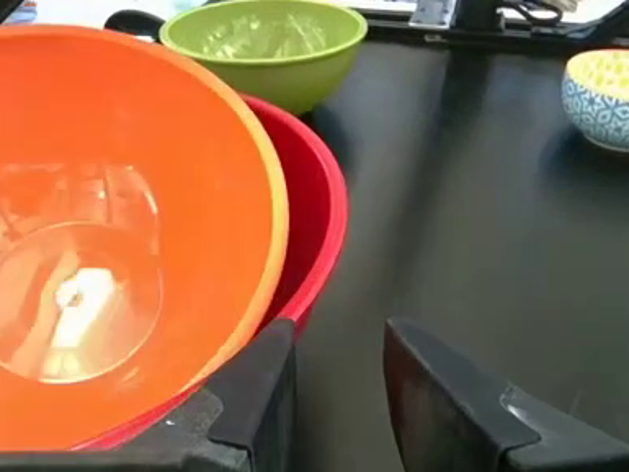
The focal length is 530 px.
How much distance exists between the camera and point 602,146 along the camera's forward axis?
0.49 m

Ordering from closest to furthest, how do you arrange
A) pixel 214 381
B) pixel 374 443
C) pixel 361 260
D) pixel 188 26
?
pixel 214 381 < pixel 374 443 < pixel 361 260 < pixel 188 26

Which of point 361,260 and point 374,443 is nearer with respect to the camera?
point 374,443

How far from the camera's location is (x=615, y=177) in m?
0.45

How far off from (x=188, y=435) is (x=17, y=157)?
270 mm

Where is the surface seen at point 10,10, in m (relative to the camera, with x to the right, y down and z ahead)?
(-0.141, -0.105, 0.241)

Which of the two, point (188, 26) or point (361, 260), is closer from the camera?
point (361, 260)

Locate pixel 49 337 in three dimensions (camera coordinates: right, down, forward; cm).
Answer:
(-13.2, 5.1, 25.6)

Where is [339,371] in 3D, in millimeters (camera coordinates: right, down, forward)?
(13, 72, 280)

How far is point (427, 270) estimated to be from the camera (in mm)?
347

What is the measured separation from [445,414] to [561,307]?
0.922 ft

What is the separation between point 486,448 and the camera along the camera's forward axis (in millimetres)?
62

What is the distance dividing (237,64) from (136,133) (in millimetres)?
188

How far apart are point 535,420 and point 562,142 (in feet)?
1.61

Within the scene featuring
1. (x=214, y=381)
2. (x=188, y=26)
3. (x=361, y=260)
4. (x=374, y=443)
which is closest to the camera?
(x=214, y=381)

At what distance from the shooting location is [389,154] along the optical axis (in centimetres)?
47.3

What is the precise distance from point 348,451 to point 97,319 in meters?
0.14

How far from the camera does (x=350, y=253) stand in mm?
360

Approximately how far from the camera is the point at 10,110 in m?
0.27

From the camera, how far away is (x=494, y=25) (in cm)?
68.7

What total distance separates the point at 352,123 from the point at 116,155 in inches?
11.30

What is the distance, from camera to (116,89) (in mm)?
272

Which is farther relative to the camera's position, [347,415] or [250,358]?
[347,415]
